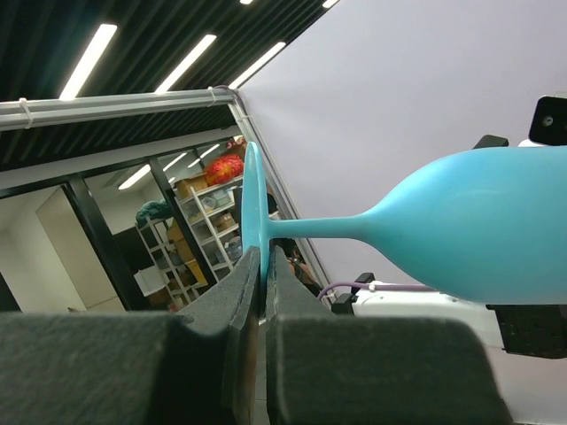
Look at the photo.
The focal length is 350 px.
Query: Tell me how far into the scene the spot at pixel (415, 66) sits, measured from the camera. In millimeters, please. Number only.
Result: 644
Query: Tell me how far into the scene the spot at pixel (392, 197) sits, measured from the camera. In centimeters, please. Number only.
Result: 15.5
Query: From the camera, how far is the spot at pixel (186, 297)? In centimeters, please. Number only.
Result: 442.2
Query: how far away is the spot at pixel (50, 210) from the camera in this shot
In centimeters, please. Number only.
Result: 394.6
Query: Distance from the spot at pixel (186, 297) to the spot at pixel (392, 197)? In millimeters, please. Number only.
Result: 4593
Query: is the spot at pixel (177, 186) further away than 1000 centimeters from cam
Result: nope
